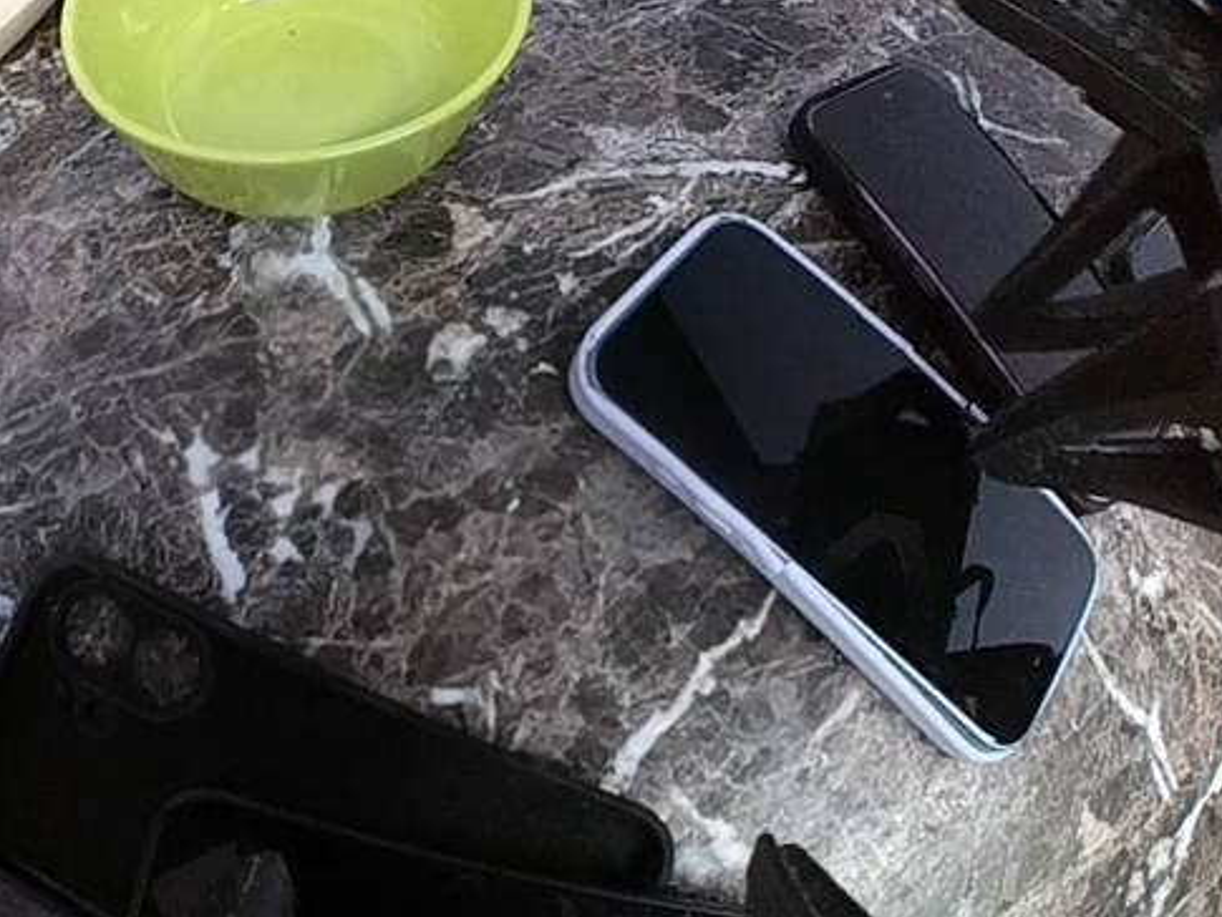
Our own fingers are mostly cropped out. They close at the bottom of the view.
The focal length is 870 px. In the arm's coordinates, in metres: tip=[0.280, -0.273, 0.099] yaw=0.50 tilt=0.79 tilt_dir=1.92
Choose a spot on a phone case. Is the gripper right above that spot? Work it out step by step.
Phone case: pixel (127, 699)
Going straight down, the gripper lands at: (460, 837)
Offset right in the picture ≈ -0.073 m
Offset up in the picture ≈ 0.027 m
Picture right, in the arm's axes = (cos(yaw), sin(yaw)) = (cos(0.50), sin(0.50)) = (0.878, 0.479)
Picture up, in the arm's axes = (-sin(yaw), cos(yaw)) = (-0.479, 0.878)
Move = offset right · picture right + offset up · picture up = -0.073 · (0.878, 0.479) + 0.027 · (-0.479, 0.878) = (-0.077, -0.011) m
New position = tip + move = (0.280, -0.273) + (-0.077, -0.011) = (0.203, -0.284) m
Length of the move = √((-0.077)² + (-0.011)²) = 0.078 m
Lined up (within 0.02 m)? 0.078 ≥ 0.02, so no
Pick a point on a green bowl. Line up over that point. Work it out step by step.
Green bowl: pixel (296, 26)
Going straight down, the gripper lands at: (460, 837)
Offset right in the picture ≈ -0.049 m
Offset up in the picture ≈ 0.209 m
Picture right, in the arm's axes = (cos(yaw), sin(yaw)) = (cos(0.50), sin(0.50)) = (0.878, 0.479)
Picture up, in the arm's axes = (-sin(yaw), cos(yaw)) = (-0.479, 0.878)
Move = offset right · picture right + offset up · picture up = -0.049 · (0.878, 0.479) + 0.209 · (-0.479, 0.878) = (-0.143, 0.160) m
New position = tip + move = (0.280, -0.273) + (-0.143, 0.160) = (0.137, -0.113) m
Length of the move = √((-0.143)² + 0.160²) = 0.215 m
Lined up to begin with (within 0.02 m)? 0.215 ≥ 0.02, so no
